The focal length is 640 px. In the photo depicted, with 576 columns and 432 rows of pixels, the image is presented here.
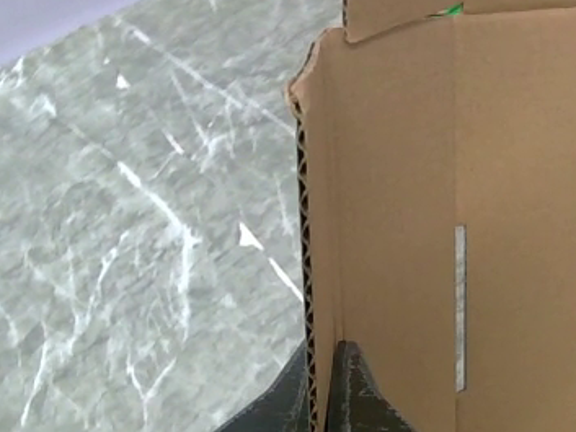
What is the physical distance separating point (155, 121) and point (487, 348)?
353 millimetres

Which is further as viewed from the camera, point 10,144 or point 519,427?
point 10,144

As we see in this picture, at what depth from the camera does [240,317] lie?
39.6 cm

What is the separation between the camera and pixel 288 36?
1.807ft

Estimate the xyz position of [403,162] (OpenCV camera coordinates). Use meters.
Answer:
(0.033, -0.015, 0.180)

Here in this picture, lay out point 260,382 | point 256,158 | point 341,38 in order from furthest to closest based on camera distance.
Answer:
point 256,158 > point 260,382 > point 341,38

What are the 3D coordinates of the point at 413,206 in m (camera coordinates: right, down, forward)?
(0.038, -0.003, 0.189)

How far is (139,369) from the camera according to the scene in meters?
0.385

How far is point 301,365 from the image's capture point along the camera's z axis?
122mm

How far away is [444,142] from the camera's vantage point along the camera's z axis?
0.622 ft

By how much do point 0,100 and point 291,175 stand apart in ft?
0.846

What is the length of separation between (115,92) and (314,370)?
0.466 meters

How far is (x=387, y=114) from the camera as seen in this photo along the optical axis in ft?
0.555

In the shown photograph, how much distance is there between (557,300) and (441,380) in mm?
53

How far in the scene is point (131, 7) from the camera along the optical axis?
606 millimetres

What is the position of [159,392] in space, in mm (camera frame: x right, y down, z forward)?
(-74, 103, 374)

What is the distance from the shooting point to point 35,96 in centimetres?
54.9

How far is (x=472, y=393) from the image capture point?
236mm

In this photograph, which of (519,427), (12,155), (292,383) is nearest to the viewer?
(292,383)

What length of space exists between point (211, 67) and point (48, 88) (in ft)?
0.438

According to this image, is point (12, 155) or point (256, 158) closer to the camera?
point (256, 158)

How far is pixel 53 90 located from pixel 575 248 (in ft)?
1.486
